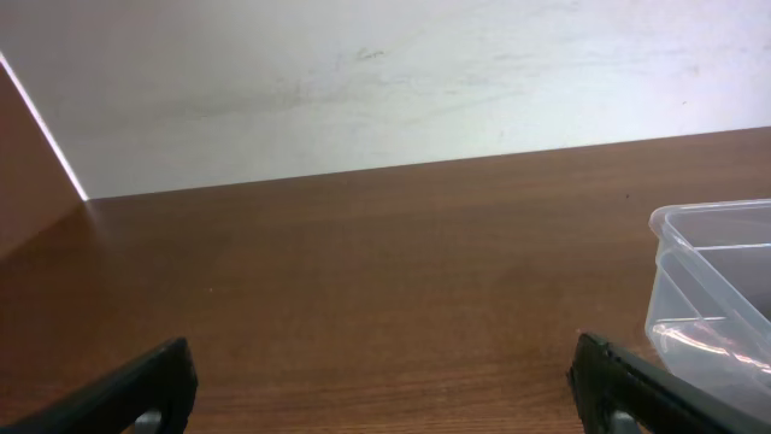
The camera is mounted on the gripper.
Input: By how much should the gripper move forward to bring its tips level with the container located at (707, 326), in cm? Number only.
Output: 8.7
Input: Measure the sideways offset of the container located at (707, 326) from the jaws. Use cm. Number only. Positive means right.
Output: 16.9
